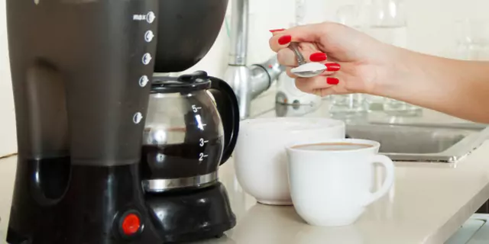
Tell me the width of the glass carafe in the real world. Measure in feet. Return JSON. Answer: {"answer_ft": 0.4}
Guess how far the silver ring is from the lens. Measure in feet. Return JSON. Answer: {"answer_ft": 4.1}
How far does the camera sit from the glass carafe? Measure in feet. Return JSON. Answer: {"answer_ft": 4.1}
